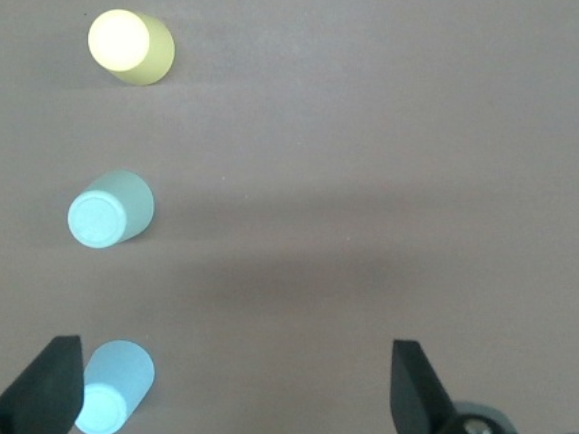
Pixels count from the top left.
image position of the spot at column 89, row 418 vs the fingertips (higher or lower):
Lower
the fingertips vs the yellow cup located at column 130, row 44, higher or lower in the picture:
Lower
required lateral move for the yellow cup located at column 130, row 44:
Left
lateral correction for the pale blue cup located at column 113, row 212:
Left 0.140 meters
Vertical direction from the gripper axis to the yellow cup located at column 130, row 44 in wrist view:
Up
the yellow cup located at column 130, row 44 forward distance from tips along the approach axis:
0.325 meters
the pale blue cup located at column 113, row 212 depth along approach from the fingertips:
0.329 meters
